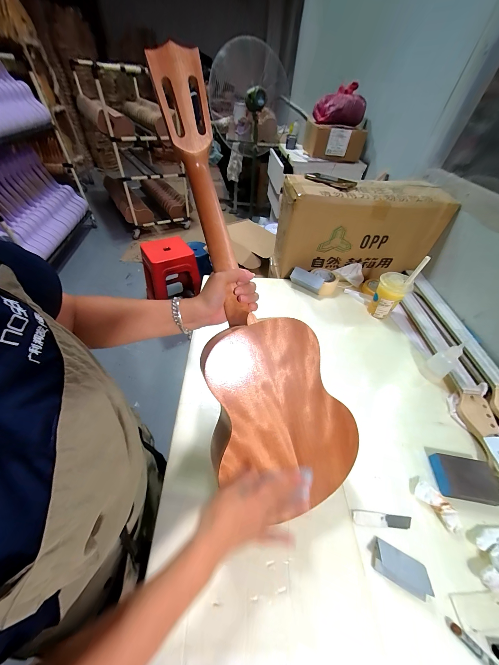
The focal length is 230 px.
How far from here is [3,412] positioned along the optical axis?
0.503ft

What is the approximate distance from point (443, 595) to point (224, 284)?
565 millimetres

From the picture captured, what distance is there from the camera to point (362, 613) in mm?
329

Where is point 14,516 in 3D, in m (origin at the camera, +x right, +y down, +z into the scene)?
(-0.139, 0.109, 0.138)

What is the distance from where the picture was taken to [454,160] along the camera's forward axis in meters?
0.77

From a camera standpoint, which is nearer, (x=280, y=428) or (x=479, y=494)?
(x=280, y=428)

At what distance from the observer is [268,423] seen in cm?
33.2

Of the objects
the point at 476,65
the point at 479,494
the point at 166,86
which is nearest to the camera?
the point at 166,86

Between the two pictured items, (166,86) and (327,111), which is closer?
(166,86)

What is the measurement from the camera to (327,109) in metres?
1.08

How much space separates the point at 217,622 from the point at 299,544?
145 mm

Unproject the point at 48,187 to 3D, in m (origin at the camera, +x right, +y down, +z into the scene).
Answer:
(-1.726, -1.246, 2.006)

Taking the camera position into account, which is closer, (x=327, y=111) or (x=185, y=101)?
(x=185, y=101)

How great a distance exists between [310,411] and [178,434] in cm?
28.2

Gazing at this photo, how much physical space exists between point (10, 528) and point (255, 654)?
37.1 centimetres

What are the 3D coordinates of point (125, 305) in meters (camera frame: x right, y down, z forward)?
(-0.187, -0.041, 0.353)

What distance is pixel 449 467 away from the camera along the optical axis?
449 mm

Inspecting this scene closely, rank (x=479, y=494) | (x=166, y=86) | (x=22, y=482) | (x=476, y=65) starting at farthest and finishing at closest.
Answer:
1. (x=476, y=65)
2. (x=479, y=494)
3. (x=166, y=86)
4. (x=22, y=482)

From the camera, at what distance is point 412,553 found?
0.38 meters

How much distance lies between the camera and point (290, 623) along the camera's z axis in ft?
1.04

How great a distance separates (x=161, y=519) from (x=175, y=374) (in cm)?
120.7

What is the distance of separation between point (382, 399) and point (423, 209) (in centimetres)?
56.3

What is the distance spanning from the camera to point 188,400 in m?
0.52
